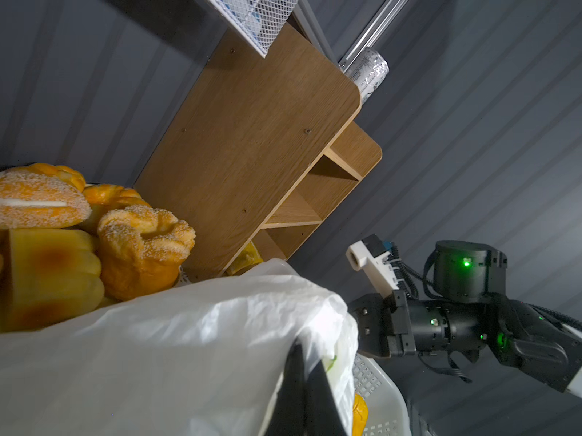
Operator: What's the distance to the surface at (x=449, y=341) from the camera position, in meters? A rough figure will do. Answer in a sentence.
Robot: In this image, the depth of the surface at (x=449, y=341) is roughly 0.28 m.
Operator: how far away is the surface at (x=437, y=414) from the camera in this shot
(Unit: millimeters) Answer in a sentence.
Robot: From the lens, the surface at (x=437, y=414) is about 620 mm away.
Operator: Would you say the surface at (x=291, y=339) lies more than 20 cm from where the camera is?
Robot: Nope.
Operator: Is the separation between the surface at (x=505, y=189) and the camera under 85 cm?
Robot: Yep.
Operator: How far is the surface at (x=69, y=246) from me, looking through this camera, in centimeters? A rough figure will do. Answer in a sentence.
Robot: The range from the camera to the surface at (x=69, y=246) is 30 cm.
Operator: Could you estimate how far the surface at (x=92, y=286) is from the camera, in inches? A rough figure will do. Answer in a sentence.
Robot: The depth of the surface at (x=92, y=286) is 11 in.
